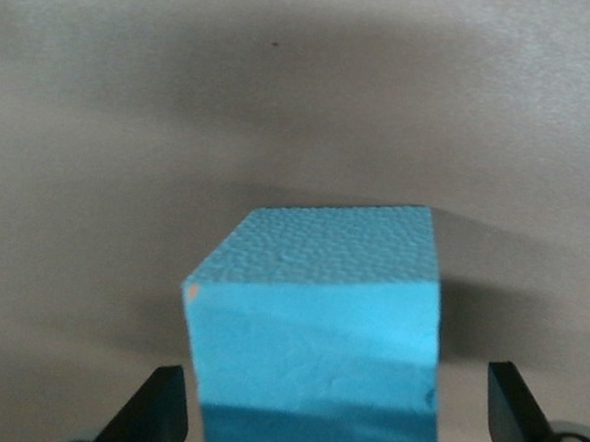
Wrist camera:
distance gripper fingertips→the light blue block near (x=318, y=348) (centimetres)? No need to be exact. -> 5
